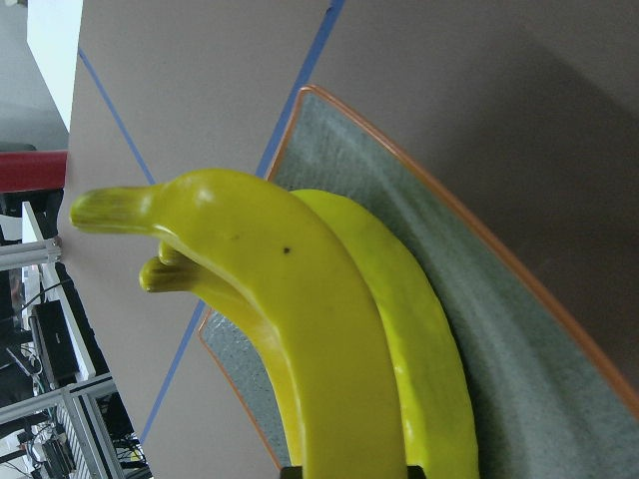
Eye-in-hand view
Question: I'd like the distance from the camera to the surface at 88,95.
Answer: 59.2 cm.

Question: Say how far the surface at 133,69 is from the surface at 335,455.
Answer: 47.0 cm.

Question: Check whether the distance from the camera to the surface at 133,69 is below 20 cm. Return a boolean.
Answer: False

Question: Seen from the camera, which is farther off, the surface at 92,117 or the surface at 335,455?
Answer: The surface at 92,117.

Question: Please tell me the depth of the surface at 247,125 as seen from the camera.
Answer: 34.7 cm.

